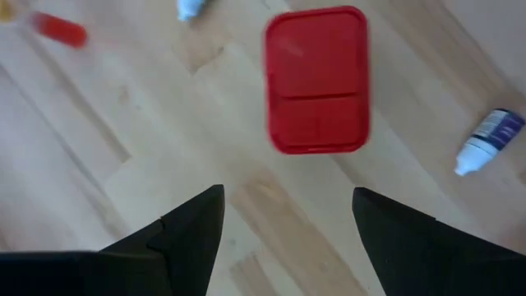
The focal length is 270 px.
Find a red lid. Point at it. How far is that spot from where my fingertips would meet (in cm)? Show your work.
Where the fingertips would meet: at (290, 197), depth ≈ 11.0 cm
Red lid: at (316, 53), depth ≈ 11.9 cm
Ahead = object depth - fingertip depth = 11.9 - 11.0 = 0.9 cm
Right of the fingertips ≈ 1.3 cm
Down from the fingertips ≈ -6.3 cm
Straight-line distance = sqrt(ahead^2 + right^2 + down^2) = sqrt(0.9^2 + 1.3^2 + (-6.3)^2) = 6.5 cm
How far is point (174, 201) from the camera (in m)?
0.227
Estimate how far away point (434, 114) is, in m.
0.186
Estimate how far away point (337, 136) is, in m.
0.123
